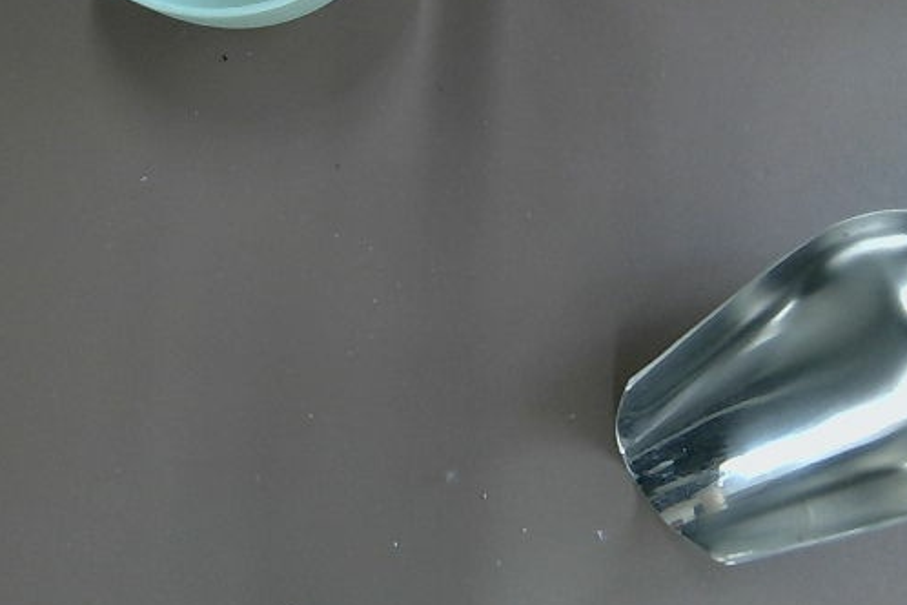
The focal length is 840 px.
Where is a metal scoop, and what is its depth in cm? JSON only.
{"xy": [858, 390], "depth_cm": 29.5}
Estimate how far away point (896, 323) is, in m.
0.293
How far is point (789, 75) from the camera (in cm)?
33.2
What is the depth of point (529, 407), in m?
0.318
